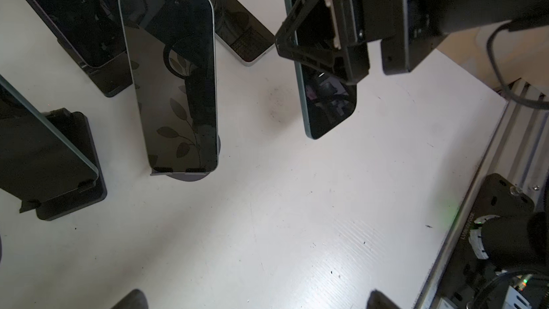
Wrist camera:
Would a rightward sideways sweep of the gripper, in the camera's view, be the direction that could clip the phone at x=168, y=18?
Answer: No
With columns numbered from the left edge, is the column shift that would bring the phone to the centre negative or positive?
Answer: Positive
